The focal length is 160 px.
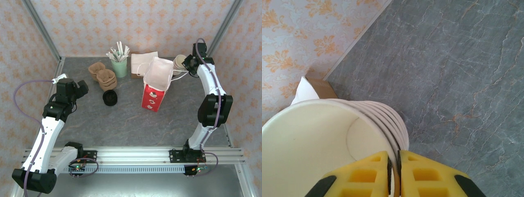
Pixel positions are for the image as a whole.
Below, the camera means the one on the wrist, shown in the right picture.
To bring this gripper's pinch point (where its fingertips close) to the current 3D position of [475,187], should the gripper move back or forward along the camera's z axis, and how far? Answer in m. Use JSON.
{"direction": "back", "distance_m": 0.037}

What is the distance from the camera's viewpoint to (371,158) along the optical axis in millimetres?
80

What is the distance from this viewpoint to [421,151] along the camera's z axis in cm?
27.8

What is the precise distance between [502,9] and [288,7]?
0.34 metres

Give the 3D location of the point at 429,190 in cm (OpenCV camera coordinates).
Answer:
(1.3, 3.3, 5.7)

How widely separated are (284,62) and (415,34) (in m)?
0.27

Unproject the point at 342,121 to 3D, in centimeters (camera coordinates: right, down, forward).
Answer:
(-4.9, 2.3, 14.8)

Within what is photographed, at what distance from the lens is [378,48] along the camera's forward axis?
1.108ft

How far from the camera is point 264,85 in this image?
34.2 cm

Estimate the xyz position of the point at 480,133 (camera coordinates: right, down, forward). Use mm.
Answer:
(131, 56, 243)

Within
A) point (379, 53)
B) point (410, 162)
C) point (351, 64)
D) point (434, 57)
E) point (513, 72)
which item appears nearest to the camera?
point (410, 162)

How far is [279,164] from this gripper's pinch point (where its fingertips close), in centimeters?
7.9

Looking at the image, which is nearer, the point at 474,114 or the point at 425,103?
the point at 474,114

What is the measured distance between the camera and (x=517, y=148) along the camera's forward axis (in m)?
0.22

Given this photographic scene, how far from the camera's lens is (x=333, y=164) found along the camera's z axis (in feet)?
0.48

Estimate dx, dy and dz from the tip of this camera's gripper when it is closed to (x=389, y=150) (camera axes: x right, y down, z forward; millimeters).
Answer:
(-3, -8, -12)

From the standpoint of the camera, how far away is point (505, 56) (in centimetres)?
23.7

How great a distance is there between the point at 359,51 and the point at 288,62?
0.15 meters

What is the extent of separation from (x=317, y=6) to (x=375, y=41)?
122 mm

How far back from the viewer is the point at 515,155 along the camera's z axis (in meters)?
0.22

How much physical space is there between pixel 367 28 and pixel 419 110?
0.713ft

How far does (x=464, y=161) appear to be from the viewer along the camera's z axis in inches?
9.80

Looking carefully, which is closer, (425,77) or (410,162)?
(410,162)

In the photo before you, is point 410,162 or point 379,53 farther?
point 379,53

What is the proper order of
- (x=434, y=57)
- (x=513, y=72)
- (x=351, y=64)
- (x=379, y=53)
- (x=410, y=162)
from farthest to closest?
(x=351, y=64) → (x=379, y=53) → (x=434, y=57) → (x=513, y=72) → (x=410, y=162)

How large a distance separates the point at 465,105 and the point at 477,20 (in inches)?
5.46

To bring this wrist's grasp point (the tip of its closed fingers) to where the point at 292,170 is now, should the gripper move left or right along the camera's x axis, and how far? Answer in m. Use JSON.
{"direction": "left", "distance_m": 0.074}
